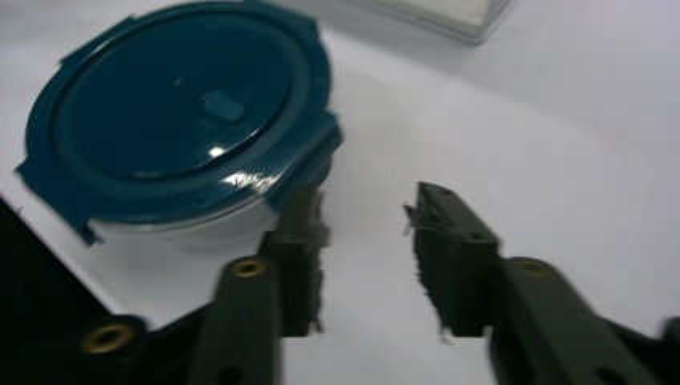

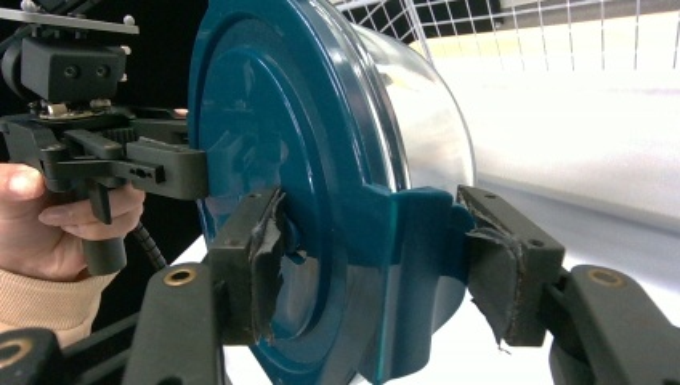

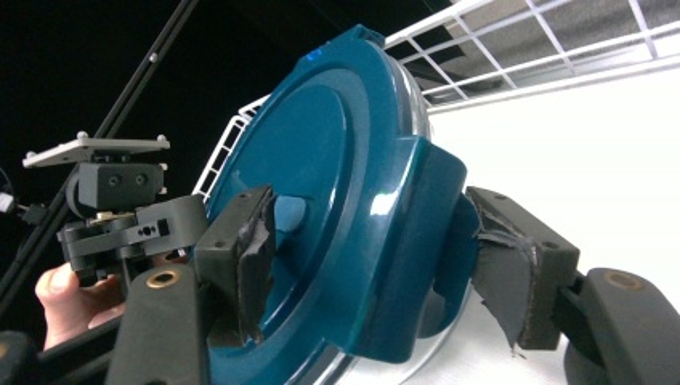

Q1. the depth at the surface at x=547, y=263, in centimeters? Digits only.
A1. 6.5

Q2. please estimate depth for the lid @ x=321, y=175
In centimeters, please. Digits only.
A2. 10.2

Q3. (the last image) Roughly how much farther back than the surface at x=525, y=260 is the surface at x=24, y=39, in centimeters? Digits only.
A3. 81.3

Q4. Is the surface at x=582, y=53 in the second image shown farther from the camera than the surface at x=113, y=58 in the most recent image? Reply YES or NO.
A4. NO

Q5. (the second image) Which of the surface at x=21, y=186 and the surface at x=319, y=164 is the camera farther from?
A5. surface at x=21, y=186

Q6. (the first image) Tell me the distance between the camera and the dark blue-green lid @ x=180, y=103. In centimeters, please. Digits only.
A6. 16.9

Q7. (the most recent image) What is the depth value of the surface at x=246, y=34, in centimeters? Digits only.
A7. 129.0

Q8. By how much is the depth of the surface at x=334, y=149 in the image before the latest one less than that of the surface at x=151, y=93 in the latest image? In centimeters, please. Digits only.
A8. 93.8

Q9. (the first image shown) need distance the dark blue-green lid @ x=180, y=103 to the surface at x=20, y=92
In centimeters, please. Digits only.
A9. 21.7

